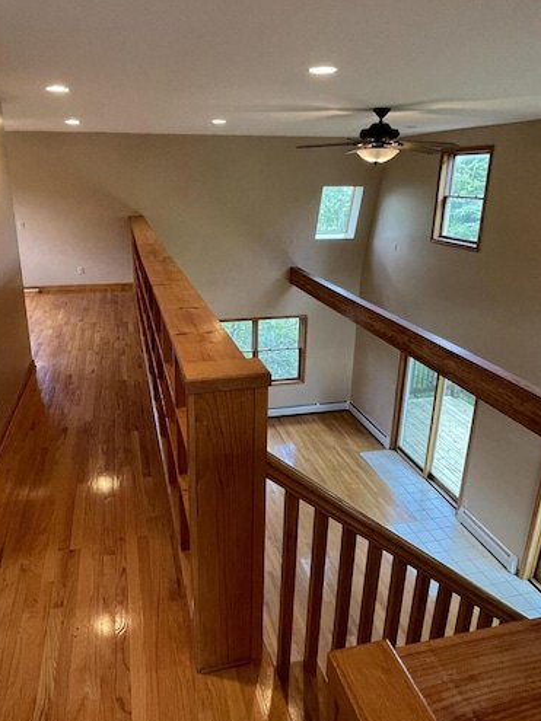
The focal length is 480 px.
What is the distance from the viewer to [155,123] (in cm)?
477

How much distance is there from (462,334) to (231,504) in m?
5.24

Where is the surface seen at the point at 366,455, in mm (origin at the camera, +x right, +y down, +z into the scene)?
(1392, 1397, 7418)

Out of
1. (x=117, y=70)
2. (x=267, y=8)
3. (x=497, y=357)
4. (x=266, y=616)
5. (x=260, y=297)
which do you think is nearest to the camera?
(x=267, y=8)

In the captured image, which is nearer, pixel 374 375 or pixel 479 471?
pixel 479 471

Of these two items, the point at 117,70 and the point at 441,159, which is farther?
the point at 441,159

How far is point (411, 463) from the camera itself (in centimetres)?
704

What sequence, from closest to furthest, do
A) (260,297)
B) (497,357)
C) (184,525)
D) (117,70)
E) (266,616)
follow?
(184,525)
(117,70)
(266,616)
(497,357)
(260,297)

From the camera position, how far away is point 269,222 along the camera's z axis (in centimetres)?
712

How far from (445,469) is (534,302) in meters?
2.53

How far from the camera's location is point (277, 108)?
12.7 ft

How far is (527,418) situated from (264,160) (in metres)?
4.91

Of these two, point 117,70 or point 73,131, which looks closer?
point 117,70

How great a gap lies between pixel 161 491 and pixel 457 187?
5361 millimetres

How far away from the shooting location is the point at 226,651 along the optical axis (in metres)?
1.73

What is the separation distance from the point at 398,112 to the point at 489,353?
286 centimetres

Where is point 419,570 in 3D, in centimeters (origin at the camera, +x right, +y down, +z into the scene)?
(46, 66, 160)

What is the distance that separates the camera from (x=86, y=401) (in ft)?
12.1

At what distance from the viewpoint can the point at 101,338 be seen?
5.08m

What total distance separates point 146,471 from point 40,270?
16.3ft

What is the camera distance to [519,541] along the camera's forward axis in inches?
203

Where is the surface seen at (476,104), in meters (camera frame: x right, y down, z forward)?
(1.57, -2.00, 3.78)

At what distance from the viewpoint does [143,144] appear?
598 cm
